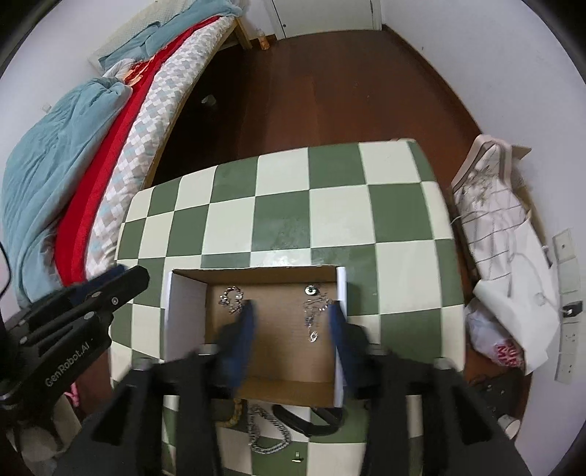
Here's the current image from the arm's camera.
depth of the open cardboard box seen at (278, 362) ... 23.6 cm
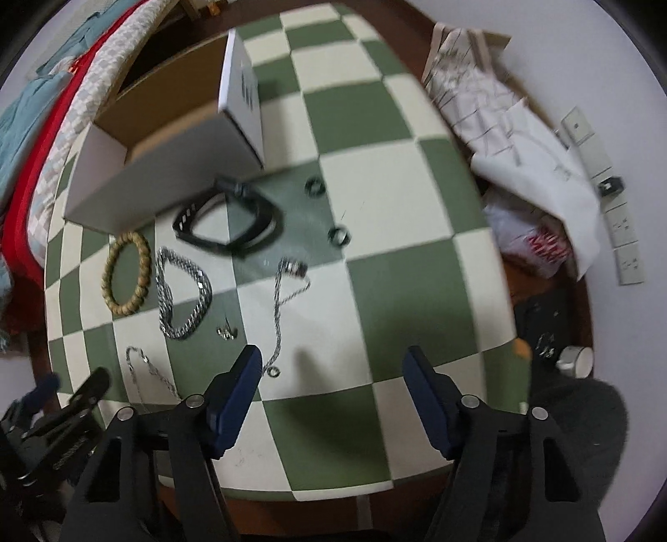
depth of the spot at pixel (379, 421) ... 15.0 cm
